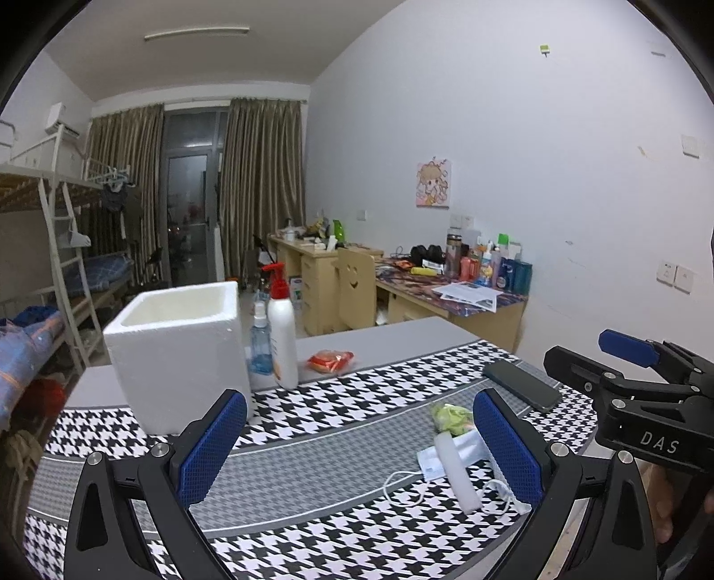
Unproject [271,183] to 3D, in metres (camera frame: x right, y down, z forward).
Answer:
(-1.199, -1.757, 3.375)

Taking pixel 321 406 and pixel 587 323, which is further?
pixel 587 323

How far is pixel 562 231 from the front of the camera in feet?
2.97

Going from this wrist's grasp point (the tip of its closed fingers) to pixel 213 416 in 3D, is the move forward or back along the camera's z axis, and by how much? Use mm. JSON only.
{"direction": "back", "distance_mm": 47}

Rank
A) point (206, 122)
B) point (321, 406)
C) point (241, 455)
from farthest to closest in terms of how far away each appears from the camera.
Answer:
1. point (206, 122)
2. point (321, 406)
3. point (241, 455)

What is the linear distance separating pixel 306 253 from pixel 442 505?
6.438 ft

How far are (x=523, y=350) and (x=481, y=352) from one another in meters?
0.80

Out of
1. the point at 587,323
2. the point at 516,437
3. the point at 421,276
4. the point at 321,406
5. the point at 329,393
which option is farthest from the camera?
the point at 421,276

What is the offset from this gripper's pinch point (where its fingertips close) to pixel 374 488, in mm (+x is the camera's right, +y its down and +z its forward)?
(18, 160, 126)

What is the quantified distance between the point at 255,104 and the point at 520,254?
12.486 ft

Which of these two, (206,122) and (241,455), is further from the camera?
(206,122)

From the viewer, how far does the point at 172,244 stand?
122.35 inches

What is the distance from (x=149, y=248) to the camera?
278.1cm

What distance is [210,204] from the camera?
3193 millimetres

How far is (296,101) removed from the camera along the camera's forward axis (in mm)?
3086

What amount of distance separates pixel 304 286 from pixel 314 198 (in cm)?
166.0

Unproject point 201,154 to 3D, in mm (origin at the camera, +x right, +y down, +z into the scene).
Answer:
(-2168, -2161, 2892)

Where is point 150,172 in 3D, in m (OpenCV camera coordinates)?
(-2.702, -1.792, 2.460)

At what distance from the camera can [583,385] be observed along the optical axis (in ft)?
0.32

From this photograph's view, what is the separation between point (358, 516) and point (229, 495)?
0.14 metres

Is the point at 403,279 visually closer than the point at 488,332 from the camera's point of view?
No

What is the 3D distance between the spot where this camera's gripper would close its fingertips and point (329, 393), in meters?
0.31

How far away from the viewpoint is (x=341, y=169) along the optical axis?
258.1 cm

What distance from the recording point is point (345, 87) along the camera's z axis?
7.411 feet

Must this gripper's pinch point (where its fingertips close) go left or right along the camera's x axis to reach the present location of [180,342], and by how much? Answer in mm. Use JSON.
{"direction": "left", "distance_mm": 198}

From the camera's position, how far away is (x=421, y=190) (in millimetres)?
1637

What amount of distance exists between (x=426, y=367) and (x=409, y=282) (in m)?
0.69
